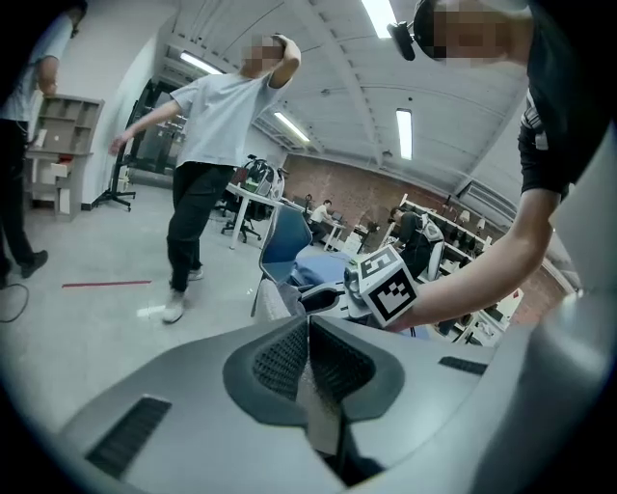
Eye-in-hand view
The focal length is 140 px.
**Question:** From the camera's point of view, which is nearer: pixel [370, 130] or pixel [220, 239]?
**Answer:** Pixel [220, 239]

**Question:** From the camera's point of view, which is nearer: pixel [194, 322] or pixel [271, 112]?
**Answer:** Pixel [194, 322]

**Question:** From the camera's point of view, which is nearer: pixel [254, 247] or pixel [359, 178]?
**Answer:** Pixel [254, 247]

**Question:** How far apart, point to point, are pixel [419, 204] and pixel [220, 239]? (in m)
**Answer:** 4.34 metres

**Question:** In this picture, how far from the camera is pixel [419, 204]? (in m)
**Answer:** 3.09 metres

